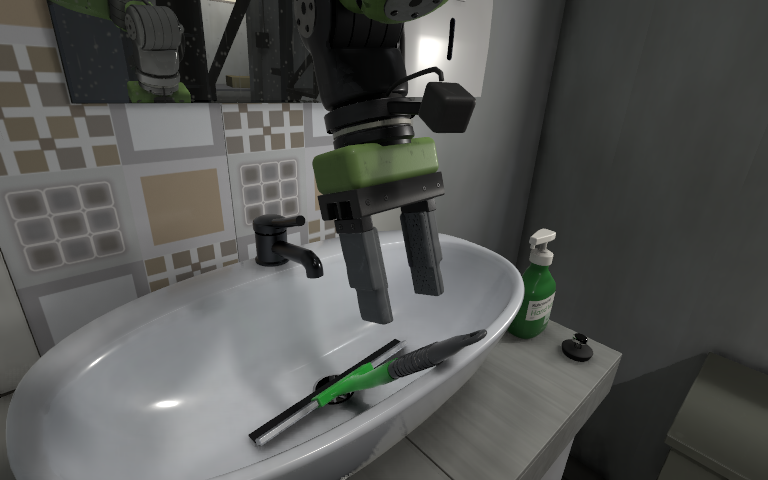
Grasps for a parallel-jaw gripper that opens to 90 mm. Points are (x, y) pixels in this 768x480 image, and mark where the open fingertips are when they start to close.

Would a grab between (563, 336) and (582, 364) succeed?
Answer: No

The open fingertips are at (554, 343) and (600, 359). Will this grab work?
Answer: Yes

